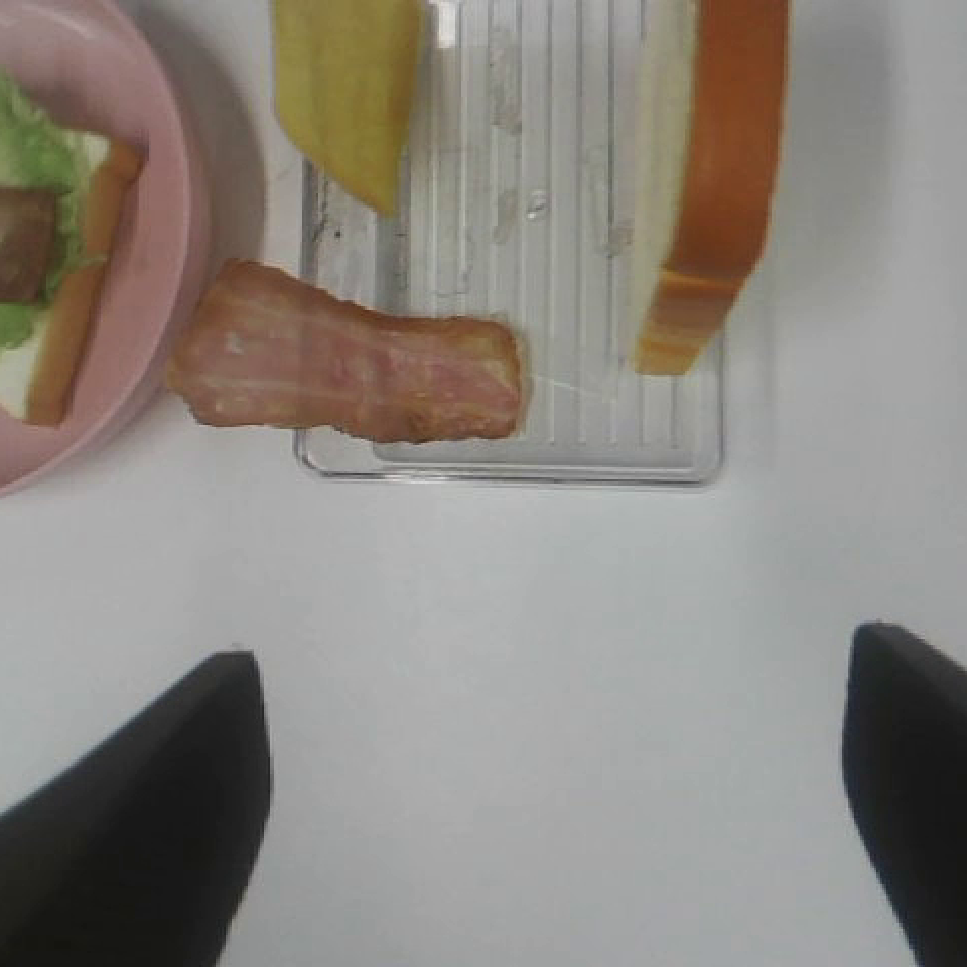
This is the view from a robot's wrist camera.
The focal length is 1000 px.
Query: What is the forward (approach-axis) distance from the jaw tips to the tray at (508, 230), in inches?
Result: About 10.0 inches.
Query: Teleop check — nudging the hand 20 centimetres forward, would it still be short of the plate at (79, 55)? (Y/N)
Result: Y.
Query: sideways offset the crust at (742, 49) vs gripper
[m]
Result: 0.045 metres to the right.
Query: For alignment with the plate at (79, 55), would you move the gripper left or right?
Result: Left.
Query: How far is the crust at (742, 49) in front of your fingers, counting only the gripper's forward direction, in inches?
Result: About 5.0 inches.
